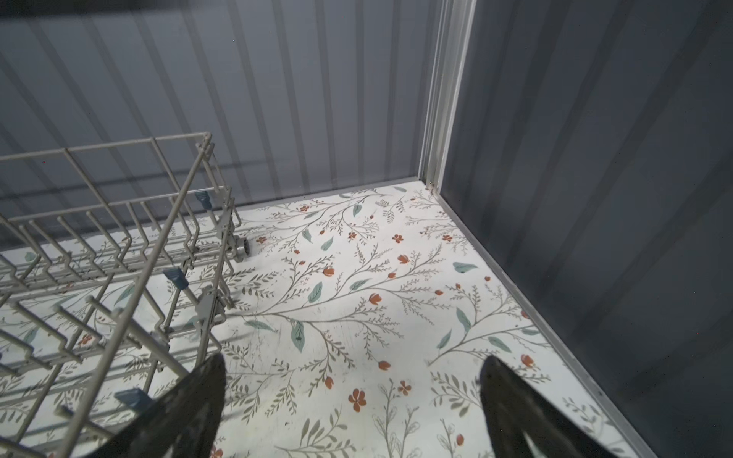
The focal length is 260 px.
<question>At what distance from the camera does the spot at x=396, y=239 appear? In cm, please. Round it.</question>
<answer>39</answer>
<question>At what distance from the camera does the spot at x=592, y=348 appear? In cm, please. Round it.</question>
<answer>27</answer>
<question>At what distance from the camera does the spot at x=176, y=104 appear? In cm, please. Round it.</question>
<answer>38</answer>
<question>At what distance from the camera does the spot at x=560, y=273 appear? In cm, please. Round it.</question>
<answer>30</answer>
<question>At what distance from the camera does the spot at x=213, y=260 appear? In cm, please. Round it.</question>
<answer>37</answer>
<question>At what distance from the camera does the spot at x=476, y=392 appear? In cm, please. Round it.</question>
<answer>24</answer>
